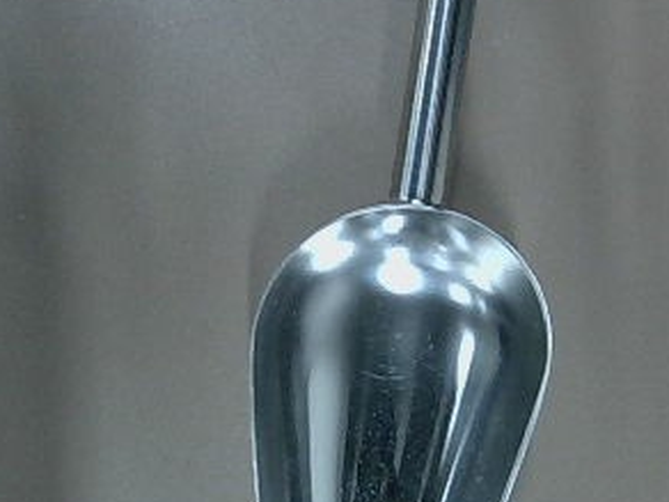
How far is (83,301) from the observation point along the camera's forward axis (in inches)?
14.74

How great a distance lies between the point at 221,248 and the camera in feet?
1.247

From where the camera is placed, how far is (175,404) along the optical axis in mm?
375

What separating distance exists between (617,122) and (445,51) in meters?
0.088

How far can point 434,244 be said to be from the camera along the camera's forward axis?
344 millimetres

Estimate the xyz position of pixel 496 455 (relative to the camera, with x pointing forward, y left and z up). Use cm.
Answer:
(35.9, -5.4, -6.9)

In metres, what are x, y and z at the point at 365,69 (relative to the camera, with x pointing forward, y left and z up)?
(0.390, -0.011, 0.066)

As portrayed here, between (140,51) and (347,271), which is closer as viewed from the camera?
(347,271)

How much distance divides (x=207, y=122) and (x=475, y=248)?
4.30 inches

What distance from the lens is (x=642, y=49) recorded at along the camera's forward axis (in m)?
0.400

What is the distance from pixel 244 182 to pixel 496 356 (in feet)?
0.358

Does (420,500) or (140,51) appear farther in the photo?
(140,51)

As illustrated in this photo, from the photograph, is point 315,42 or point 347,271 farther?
point 315,42

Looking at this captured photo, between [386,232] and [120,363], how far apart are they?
108 millimetres

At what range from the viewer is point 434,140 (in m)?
0.347

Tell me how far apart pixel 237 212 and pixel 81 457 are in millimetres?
103

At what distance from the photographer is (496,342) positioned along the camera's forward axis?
1.154 ft

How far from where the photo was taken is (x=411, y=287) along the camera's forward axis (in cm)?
34.8

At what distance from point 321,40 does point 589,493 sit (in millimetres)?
191

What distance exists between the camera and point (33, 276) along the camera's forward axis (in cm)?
37.3

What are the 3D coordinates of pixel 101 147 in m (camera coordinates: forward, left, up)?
(0.379, 0.084, 0.037)
